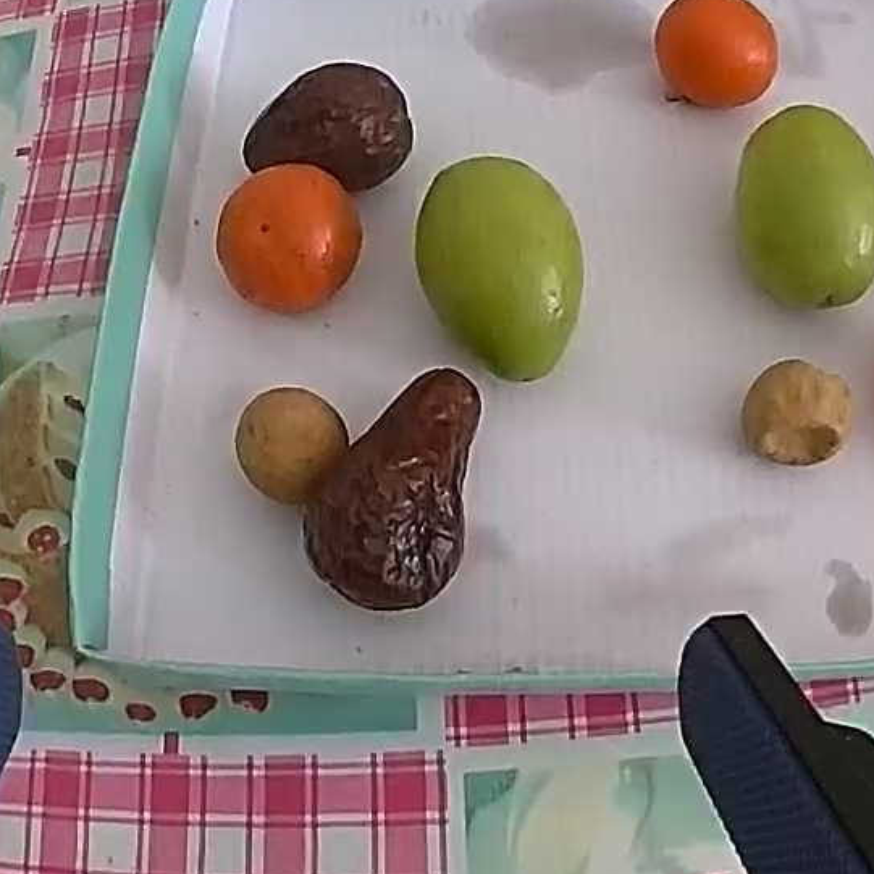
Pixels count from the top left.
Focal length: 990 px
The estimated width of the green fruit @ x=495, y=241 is 3.8 cm.
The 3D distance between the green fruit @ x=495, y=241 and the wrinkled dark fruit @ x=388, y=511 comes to 6.6 cm.
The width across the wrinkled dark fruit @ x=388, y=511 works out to 3.0 cm.
